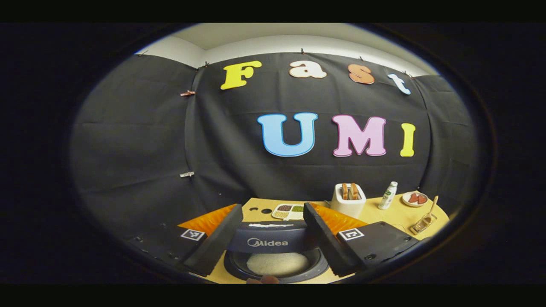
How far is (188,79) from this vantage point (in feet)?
2.337

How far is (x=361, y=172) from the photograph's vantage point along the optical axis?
679 mm

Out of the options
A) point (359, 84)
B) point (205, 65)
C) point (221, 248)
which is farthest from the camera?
point (205, 65)

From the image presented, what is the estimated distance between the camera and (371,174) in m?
0.660

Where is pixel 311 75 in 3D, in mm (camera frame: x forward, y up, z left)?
(655, 532, -225)

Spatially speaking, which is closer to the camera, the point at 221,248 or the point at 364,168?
the point at 221,248

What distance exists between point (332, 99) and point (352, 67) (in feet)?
1.037

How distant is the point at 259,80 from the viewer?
701 millimetres

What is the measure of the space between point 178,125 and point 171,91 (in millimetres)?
279

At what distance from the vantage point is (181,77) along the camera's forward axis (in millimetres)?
643

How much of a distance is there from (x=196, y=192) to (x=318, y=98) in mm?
1093

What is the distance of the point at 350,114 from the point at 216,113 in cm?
79.5

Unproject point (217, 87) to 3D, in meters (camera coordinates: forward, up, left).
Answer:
(0.735, 0.495, 0.365)

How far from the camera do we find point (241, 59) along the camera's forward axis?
67.8 centimetres

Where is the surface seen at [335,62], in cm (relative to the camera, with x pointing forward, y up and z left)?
(59.0, 64.1, -38.1)

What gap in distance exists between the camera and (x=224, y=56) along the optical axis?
0.700 meters

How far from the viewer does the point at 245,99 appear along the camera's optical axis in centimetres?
73.3

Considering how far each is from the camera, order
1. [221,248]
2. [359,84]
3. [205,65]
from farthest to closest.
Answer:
[205,65] > [359,84] > [221,248]

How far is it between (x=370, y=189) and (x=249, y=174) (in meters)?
0.778

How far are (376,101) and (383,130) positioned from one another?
0.659 ft

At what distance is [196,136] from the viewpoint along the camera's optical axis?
81.1 cm

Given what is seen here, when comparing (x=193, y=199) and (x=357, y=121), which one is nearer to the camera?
(x=357, y=121)

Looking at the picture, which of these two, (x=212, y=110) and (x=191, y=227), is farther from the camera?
(x=212, y=110)
